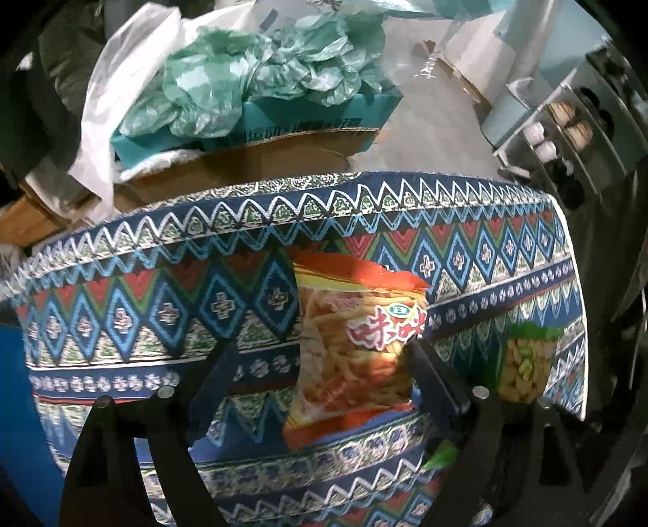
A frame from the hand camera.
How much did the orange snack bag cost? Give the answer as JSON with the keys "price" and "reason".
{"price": null, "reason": "The photo doesn't show what the bag cost."}

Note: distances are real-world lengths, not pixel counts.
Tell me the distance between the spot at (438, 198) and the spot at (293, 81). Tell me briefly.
I get 16.0cm.

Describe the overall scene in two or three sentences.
A surface covered with a blue, white and red geometric cloth has packaged food lying on it, with black gripper fingers reaching in from the bottom. Behind it are a box with crumpled green plastic and some white plastic. A rack with shoes stands at the upper right.

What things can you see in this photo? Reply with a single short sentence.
I can see a patterned cloth, packaged snacks, a box with green plastic in it, a rack holding shoes, and black gripper fingers.

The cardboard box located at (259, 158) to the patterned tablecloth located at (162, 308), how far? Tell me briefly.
About 21.2cm apart.

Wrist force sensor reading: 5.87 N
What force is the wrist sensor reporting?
5.87 N

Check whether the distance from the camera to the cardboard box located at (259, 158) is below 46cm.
yes

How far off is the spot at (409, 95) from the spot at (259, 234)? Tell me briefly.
Roughly 108.2cm in a straight line.

